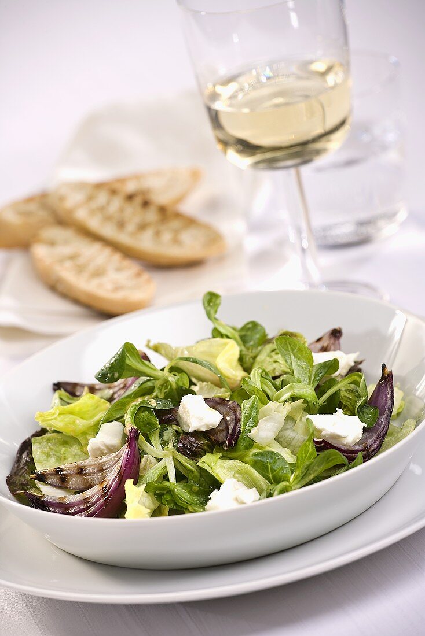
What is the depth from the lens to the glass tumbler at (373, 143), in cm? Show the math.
Edge pixels: (354, 51), (363, 244)
Actual span parallel to the image plane ≈ 10.9 cm
Span in pixels = sqrt((363 - 354)^2 + (244 - 51)^2) = 193 px
Focal length ≈ 1820 px
Distance from the camera = focal length * actual span / span in pixels = 1820 * 10.9 / 193 = 102.8 cm
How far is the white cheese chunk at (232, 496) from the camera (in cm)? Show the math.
Edge pixels: (204, 508), (259, 494)
Actual span parallel to the image plane ≈ 2.4 cm
Span in pixels = sqrt((259 - 204)^2 + (508 - 494)^2) = 57 px
Distance from the camera = focal length * actual span / span in pixels = 1820 * 2.4 / 57 = 76.6 cm
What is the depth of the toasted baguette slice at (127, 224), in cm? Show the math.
Edge pixels: (52, 189), (214, 257)
Actual span parallel to the image plane ≈ 10.7 cm
Span in pixels = sqrt((214 - 52)^2 + (257 - 189)^2) = 176 px
Distance from the camera = focal length * actual span / span in pixels = 1820 * 10.7 / 176 = 110.6 cm
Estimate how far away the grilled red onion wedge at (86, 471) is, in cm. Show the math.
Edge pixels: (27, 500), (139, 448)
Actual span parallel to the image plane ≈ 5.5 cm
Span in pixels = sqrt((139 - 27)^2 + (500 - 448)^2) = 123 px
Distance from the camera = focal length * actual span / span in pixels = 1820 * 5.5 / 123 = 81.4 cm
